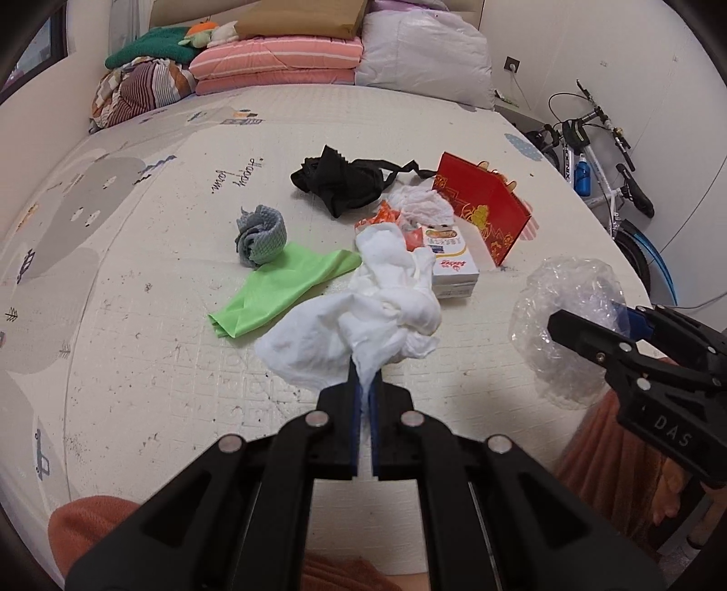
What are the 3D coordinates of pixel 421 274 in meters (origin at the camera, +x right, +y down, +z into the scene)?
(0.027, -0.010, 0.133)

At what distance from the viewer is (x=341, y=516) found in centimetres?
18.0

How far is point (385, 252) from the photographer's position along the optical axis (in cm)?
13.3

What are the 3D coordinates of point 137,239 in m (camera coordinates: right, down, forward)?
(-0.305, -0.074, 0.276)

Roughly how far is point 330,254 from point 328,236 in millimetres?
62

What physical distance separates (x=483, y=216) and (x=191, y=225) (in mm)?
401

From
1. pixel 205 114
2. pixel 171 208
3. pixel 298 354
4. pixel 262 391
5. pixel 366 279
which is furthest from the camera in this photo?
pixel 205 114

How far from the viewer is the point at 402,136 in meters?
0.52

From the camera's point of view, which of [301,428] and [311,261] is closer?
[301,428]

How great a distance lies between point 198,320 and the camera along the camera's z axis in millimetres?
246

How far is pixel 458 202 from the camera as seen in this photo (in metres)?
0.37

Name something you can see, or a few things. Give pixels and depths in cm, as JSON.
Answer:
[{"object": "foam mat", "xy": [136, 318], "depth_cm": 22.9}, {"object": "green cloth", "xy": [282, 286], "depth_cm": 26.3}]

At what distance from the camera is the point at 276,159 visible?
1.363 feet

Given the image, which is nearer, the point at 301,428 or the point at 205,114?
the point at 301,428

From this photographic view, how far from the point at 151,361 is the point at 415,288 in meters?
0.26

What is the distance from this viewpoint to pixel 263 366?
0.24 metres

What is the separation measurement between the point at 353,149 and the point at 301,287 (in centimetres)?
32.9

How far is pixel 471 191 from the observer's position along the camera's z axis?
0.35m
